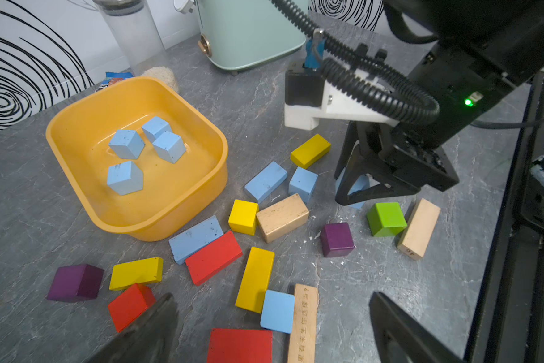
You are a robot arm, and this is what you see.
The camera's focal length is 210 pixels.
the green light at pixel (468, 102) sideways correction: 12.9 cm to the right.
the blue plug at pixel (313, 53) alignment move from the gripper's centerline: 3.0 cm to the right, 9.6 cm up.
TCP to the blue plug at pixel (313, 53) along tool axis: 10.9 cm.
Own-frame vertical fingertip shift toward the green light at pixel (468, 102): Up.
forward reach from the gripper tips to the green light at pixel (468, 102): 8.1 cm.
